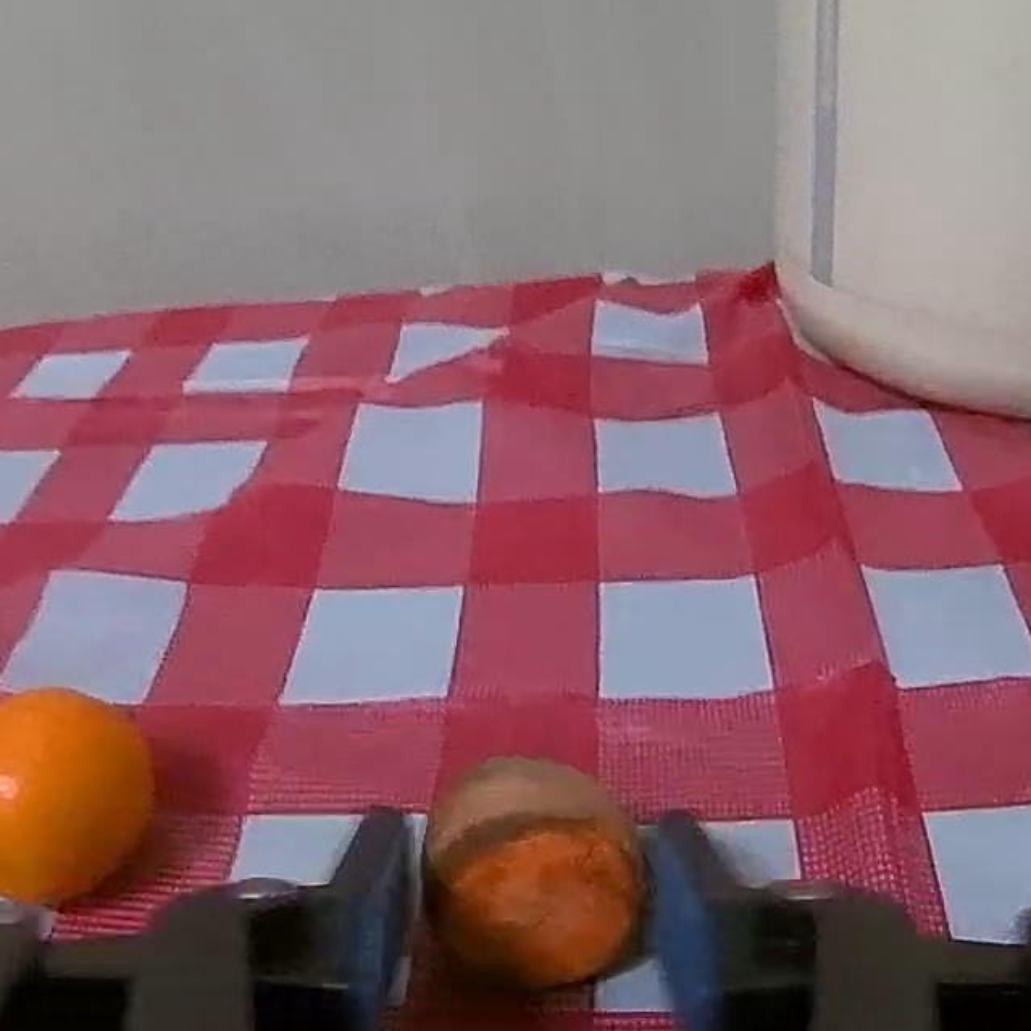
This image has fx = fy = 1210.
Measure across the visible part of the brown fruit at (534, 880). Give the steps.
True span: about 2.9 cm
Opposite edges: (534, 760), (534, 988)
Span in pixels = 988 - 760 = 228 px
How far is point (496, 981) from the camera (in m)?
0.15
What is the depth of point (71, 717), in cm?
16.8
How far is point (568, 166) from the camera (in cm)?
37.8
